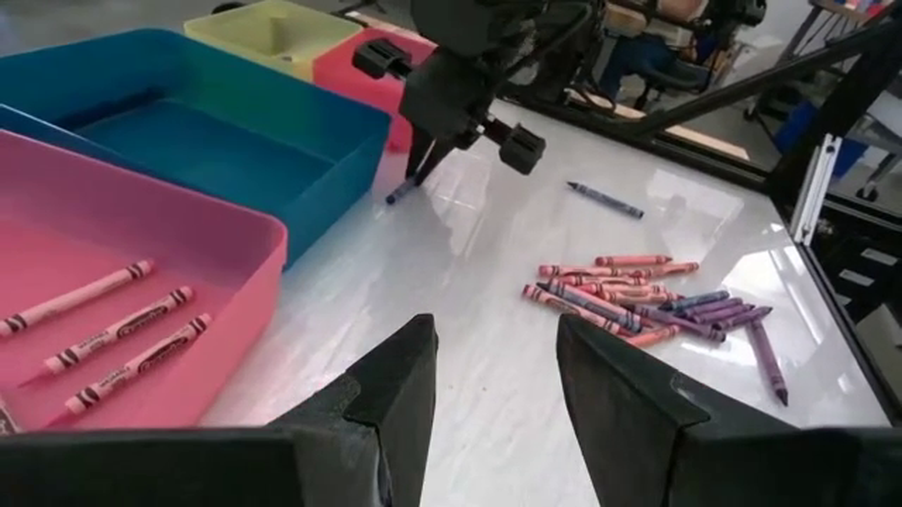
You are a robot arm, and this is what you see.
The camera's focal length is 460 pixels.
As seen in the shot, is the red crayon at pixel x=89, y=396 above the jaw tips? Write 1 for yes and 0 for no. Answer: 0.
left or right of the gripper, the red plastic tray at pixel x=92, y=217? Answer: Hmm, left.
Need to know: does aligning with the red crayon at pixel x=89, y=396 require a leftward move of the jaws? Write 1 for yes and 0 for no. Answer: 1
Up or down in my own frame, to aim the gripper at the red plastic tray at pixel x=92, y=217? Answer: The gripper should go down.
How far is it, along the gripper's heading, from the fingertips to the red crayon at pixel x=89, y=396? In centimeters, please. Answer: That'd be 9 cm.
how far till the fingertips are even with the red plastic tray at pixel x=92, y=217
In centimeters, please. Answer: Around 19 cm forward.
